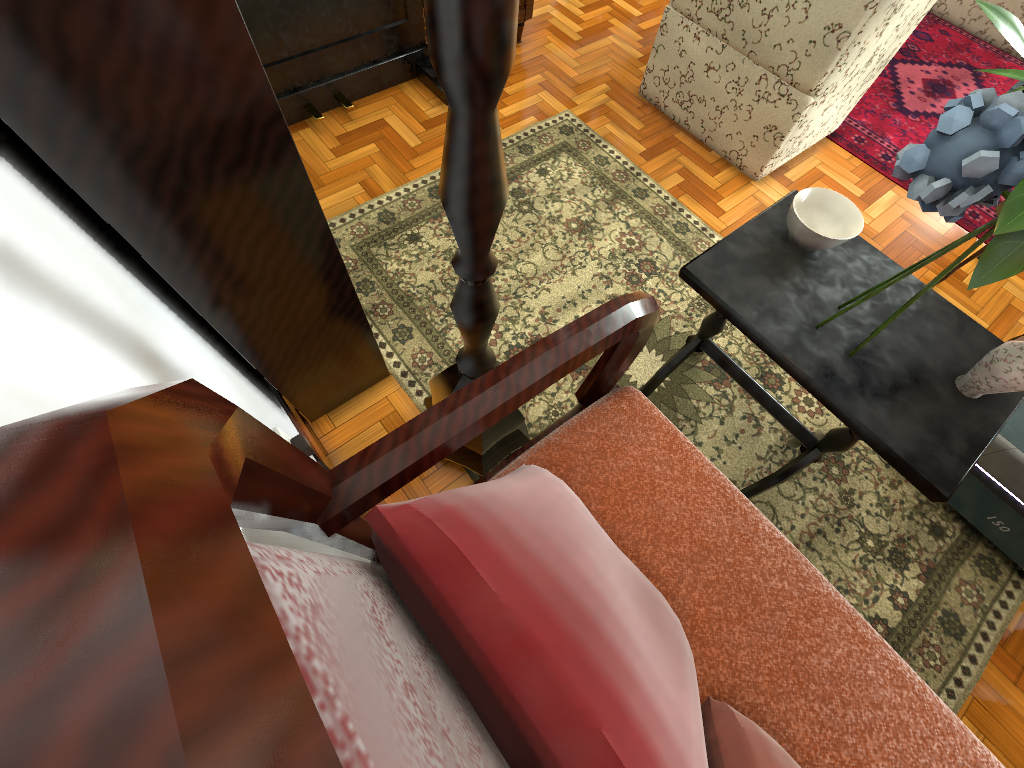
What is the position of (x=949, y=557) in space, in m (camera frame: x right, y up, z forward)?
(1.103, -0.438, 1.100)

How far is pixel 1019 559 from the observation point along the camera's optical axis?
1059 mm

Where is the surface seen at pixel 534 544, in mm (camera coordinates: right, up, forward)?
(17, -119, 324)

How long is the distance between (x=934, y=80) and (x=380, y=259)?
2.683 metres

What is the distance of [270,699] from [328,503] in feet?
0.894

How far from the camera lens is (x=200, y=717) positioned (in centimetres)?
6.9

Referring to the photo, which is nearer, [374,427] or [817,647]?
[817,647]

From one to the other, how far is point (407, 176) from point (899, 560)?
6.028ft

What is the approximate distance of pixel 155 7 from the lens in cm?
41.0

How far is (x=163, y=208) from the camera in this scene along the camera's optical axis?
541mm

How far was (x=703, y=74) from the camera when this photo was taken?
1.583m

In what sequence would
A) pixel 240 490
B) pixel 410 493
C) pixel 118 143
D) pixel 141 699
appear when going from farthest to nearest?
pixel 410 493 > pixel 118 143 > pixel 240 490 > pixel 141 699

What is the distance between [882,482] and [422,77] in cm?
208.8

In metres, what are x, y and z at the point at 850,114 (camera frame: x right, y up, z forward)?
(1.457, 1.160, 1.878)

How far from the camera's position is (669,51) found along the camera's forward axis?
1.635 meters

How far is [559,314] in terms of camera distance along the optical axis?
1333 mm

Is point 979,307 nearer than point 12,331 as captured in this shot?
No

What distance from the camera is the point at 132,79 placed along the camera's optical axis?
43.7cm

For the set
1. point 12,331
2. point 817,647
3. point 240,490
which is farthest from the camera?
point 817,647

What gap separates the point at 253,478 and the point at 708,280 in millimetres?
728

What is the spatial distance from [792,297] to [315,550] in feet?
2.693

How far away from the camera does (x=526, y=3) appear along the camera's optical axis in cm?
177.9

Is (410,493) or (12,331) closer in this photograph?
(12,331)
